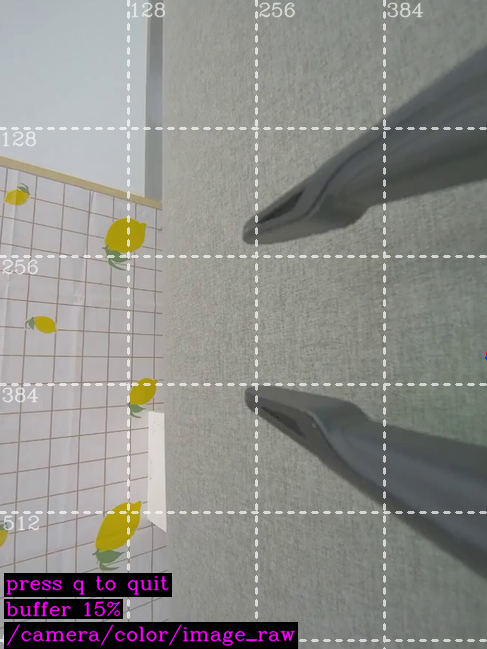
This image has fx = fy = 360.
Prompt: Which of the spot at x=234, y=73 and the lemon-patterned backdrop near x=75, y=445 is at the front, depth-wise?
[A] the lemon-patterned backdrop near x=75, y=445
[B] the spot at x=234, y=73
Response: [B]

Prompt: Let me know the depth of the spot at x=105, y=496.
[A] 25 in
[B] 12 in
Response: [A]

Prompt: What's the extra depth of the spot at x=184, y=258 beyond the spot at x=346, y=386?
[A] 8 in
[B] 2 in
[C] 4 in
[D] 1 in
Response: [C]

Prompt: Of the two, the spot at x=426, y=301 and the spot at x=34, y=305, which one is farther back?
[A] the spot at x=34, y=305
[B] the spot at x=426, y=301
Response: [A]

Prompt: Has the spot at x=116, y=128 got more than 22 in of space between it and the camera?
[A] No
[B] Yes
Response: [B]

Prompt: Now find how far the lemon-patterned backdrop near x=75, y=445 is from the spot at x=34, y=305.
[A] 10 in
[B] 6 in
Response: [A]

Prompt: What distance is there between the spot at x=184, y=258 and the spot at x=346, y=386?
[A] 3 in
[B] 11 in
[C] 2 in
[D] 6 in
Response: [D]

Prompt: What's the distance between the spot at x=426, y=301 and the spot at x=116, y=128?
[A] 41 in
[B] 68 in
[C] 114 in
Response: [A]

